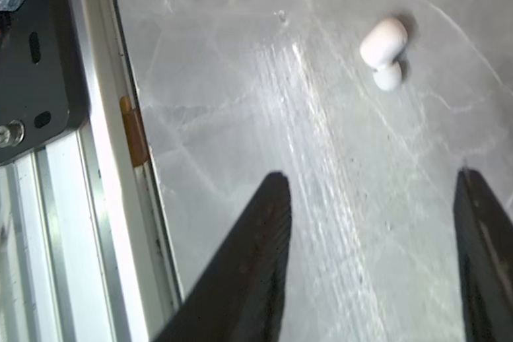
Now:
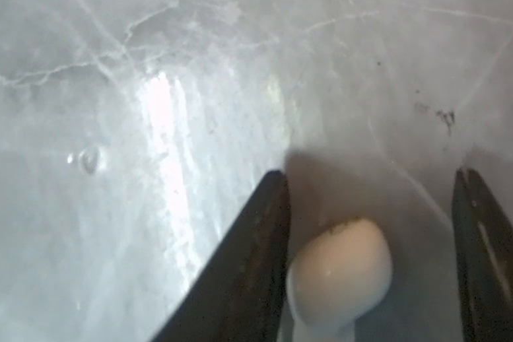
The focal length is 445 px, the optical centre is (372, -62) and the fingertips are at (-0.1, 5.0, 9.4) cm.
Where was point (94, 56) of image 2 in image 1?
out of view
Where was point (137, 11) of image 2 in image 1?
out of view
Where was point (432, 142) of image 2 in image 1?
out of view
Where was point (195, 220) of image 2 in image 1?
[333, 37]
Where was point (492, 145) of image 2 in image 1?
out of view
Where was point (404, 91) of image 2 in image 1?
out of view
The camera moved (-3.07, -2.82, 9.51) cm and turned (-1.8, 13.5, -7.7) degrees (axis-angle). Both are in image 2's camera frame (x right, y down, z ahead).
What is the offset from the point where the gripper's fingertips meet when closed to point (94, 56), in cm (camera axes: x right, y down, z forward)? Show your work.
Match in image 1: out of view, so can't triangulate
Depth by eye ≈ 10.4 cm
Right of the camera ≈ -6.5 cm
Down from the camera ≈ 2.6 cm
Offset = (right, down, depth) - fingertips = (-6.5, 2.6, 10.4) - (-0.1, 5.0, 9.4) = (-6.4, -2.4, 1.0) cm
If I closed now, would that point be between the fingertips? no
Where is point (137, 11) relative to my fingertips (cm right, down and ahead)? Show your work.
Match in image 1: out of view, so can't triangulate
Depth by eye ≈ 10.5 cm
Right of the camera = (x - centre x) · depth / focal length = (137 - 372) · 10.5 / 445 = -5.5 cm
Down from the camera = (y - centre y) · depth / focal length = (11 - (-62)) · 10.5 / 445 = 1.7 cm
Offset = (right, down, depth) - fingertips = (-5.5, 1.7, 10.5) - (-0.1, 5.0, 9.4) = (-5.4, -3.3, 1.1) cm
If I closed now, would that point be between the fingertips? no
